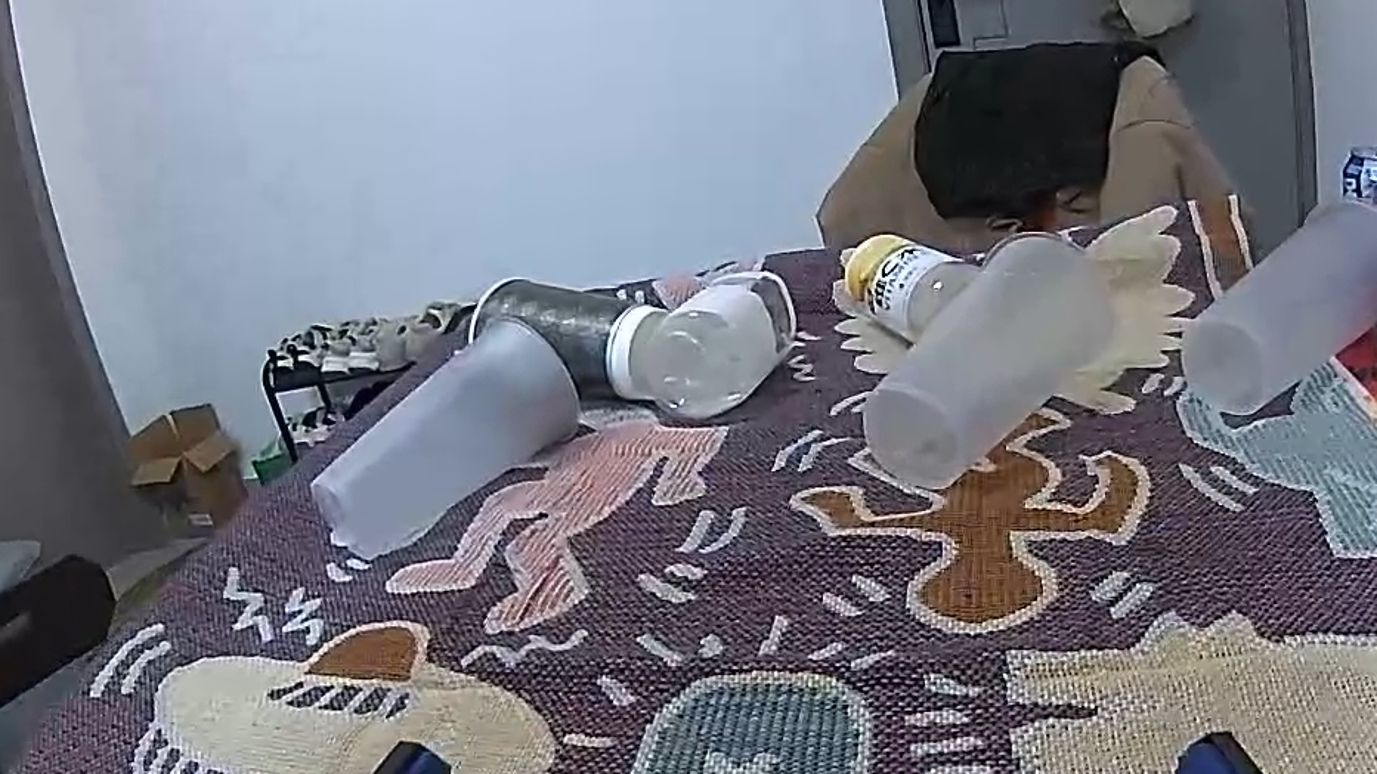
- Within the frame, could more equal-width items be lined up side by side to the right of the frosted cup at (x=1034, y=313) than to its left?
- no
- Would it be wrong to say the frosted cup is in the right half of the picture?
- no
